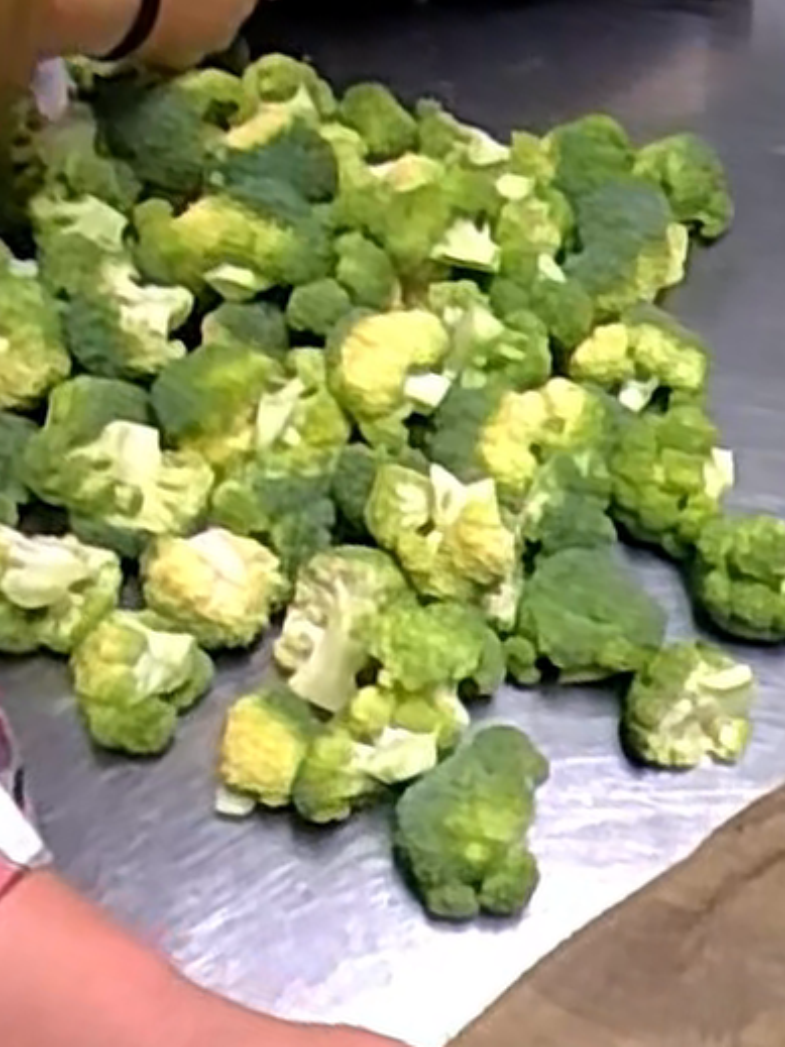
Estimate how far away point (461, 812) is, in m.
0.519
